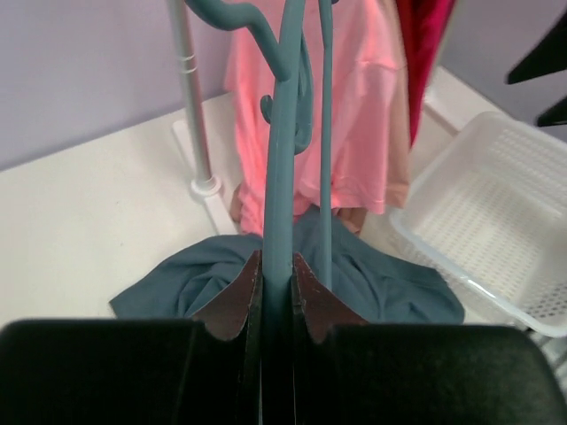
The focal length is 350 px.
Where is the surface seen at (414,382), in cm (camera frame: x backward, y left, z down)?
(-3.0, -1.1, 1.5)

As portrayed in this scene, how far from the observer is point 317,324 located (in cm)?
7.3

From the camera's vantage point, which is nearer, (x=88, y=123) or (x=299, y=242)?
(x=299, y=242)

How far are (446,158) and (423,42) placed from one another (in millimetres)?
193

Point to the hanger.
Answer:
(283,169)

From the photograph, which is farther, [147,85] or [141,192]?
[147,85]

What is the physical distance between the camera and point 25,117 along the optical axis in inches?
24.56

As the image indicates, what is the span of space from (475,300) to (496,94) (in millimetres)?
622

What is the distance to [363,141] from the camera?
39.3 centimetres

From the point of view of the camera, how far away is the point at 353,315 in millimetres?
81

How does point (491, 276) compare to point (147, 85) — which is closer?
point (491, 276)

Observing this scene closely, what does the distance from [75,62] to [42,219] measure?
0.282m

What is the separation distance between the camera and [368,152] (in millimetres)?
401

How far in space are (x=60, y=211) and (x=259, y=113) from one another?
39.6cm

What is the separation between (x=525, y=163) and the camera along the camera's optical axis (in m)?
0.630

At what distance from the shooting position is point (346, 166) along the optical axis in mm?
436

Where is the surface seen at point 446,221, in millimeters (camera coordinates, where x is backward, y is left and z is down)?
(-612, -289, 11)

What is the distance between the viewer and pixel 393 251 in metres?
0.579
